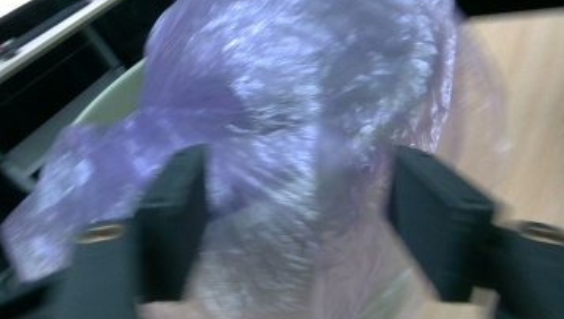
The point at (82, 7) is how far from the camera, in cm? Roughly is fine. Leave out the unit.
156

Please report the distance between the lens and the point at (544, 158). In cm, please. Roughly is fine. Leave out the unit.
31

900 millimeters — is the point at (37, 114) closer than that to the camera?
no

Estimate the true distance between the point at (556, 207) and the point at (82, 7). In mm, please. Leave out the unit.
1876

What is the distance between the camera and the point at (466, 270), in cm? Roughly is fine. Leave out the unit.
7

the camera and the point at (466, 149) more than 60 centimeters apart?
no

